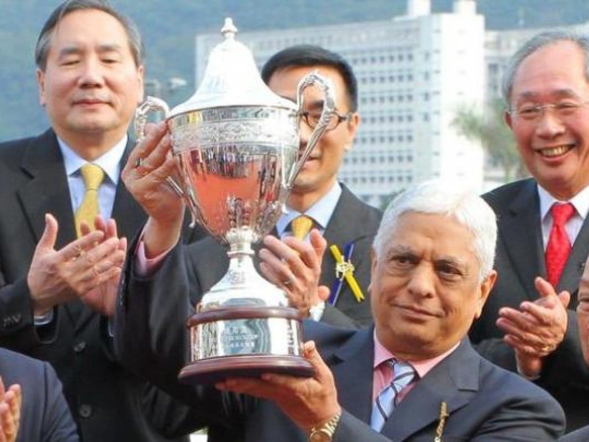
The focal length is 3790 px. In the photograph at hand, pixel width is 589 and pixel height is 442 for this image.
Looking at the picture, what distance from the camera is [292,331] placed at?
10.5 meters

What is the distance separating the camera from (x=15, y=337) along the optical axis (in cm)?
1296

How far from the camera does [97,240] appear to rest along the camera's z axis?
12313 millimetres

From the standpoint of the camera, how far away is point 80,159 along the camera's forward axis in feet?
45.2

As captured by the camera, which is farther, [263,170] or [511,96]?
[511,96]

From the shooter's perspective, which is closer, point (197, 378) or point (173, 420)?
point (197, 378)

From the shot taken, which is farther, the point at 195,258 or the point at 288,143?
the point at 195,258

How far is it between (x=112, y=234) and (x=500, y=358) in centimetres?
156

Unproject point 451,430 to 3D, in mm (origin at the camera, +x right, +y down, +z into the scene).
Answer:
(475, 631, 11446)

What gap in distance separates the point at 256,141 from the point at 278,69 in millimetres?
3564

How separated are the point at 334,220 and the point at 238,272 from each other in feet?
10.0

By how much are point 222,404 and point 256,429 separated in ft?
0.89

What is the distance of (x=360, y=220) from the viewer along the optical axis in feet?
45.3

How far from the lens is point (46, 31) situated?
1399 centimetres

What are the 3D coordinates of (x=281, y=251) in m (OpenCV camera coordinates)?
(-0.04, 0.09, 11.55)

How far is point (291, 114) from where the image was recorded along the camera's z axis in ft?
35.7

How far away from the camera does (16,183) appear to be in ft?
45.0

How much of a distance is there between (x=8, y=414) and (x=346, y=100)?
13.4ft

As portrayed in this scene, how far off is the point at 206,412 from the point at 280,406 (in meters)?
1.21

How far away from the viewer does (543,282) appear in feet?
40.5

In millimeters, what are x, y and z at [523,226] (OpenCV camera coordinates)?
(825, 21, 13650)
